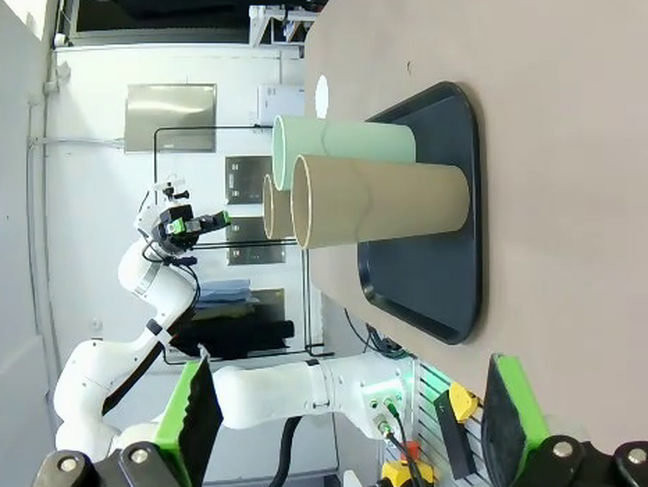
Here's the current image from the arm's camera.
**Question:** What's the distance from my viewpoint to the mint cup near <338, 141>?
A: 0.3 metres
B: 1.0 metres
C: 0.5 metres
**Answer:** C: 0.5 metres

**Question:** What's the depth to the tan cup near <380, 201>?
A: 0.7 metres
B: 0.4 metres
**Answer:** B: 0.4 metres

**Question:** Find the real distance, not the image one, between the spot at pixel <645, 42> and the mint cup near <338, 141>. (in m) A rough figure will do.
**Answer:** 0.3 metres.

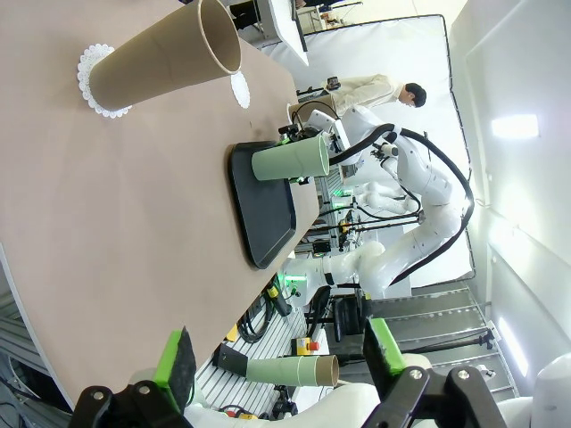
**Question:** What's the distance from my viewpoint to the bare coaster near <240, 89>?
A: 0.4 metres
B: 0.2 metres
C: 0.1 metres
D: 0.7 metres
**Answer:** D: 0.7 metres

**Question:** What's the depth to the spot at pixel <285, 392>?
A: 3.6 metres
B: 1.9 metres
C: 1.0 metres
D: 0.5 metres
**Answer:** C: 1.0 metres

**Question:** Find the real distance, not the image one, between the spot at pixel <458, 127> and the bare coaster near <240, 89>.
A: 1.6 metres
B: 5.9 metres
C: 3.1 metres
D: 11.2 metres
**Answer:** C: 3.1 metres

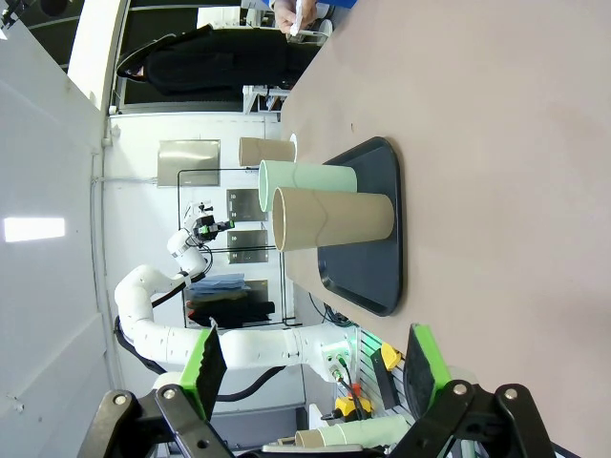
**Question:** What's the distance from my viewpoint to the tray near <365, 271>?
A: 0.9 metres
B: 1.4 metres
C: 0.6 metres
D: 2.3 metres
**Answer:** C: 0.6 metres

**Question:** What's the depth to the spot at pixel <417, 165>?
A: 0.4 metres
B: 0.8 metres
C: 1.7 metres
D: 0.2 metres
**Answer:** A: 0.4 metres

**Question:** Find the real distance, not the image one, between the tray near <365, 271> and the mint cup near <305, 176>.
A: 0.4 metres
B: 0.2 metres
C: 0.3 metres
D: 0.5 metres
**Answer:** B: 0.2 metres

